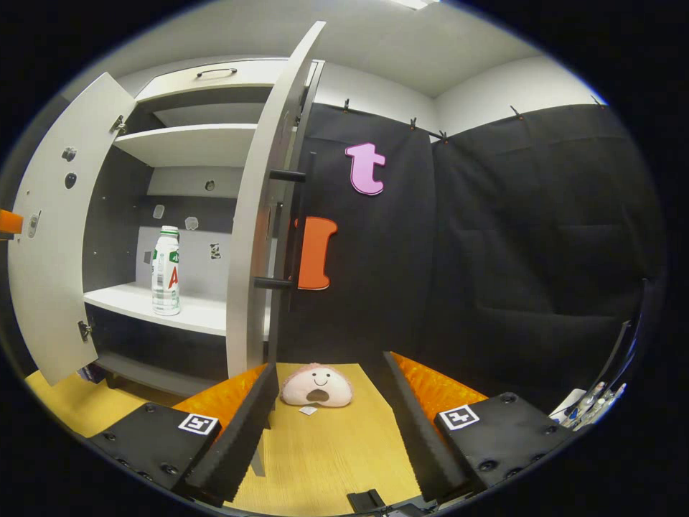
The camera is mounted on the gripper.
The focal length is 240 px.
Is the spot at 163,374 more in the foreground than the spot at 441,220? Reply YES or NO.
YES
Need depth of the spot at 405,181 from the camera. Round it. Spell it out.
One hundred six centimetres
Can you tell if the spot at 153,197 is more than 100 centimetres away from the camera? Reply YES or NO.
NO
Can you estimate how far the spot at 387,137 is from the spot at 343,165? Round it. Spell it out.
Thirty-six centimetres
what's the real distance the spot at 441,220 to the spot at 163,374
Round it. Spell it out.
One hundred thirty-one centimetres
